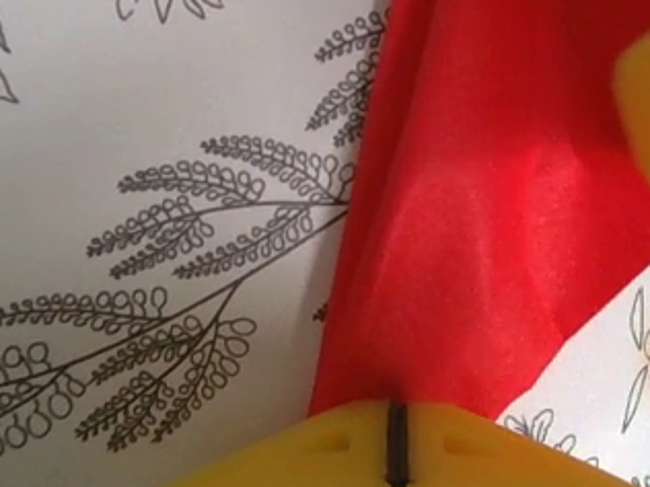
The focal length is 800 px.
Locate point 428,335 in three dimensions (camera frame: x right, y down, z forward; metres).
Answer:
(0.012, 0.011, 0.096)

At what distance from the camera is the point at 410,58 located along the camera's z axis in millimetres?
91

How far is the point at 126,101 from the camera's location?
0.08 m

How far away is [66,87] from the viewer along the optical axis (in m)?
0.08

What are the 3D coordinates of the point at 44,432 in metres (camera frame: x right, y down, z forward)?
(-0.028, 0.019, 0.085)

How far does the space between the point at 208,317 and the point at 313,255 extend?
1.3 cm

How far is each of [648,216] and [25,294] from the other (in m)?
0.08

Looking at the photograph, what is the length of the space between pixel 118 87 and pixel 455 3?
0.129 feet

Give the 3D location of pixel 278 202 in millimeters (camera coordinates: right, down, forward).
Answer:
(-5, -5, 90)

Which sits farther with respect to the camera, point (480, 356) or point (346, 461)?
point (480, 356)

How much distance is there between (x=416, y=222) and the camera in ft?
0.31

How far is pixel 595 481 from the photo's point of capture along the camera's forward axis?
2.82 inches

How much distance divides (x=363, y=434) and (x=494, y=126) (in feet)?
0.13

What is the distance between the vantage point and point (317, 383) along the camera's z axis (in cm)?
9.5

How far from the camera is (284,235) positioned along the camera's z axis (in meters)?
0.09

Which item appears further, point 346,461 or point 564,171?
point 564,171

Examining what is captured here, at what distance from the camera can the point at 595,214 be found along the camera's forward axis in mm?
102

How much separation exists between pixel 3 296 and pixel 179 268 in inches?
0.68

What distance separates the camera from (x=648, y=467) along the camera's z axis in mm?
115

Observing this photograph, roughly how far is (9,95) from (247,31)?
0.082 ft
